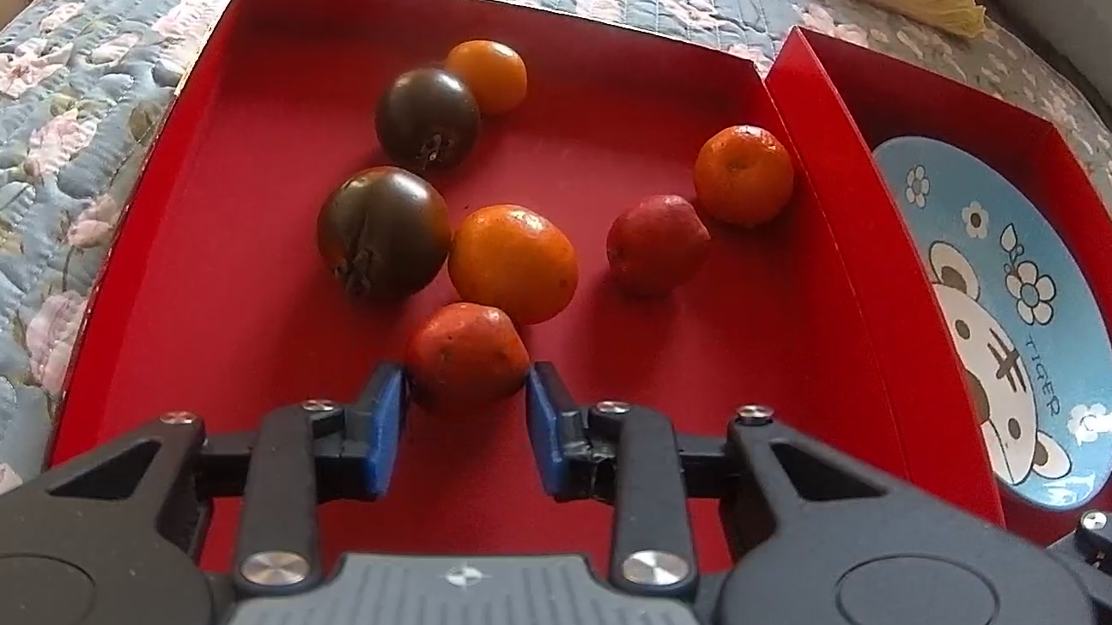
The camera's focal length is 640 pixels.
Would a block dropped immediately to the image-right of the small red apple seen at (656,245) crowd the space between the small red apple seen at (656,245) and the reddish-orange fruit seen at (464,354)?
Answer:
no
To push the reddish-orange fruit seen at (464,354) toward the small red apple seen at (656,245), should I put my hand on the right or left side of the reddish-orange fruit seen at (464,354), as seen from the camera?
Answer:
left
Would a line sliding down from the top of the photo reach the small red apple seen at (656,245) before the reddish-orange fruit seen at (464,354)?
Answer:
yes
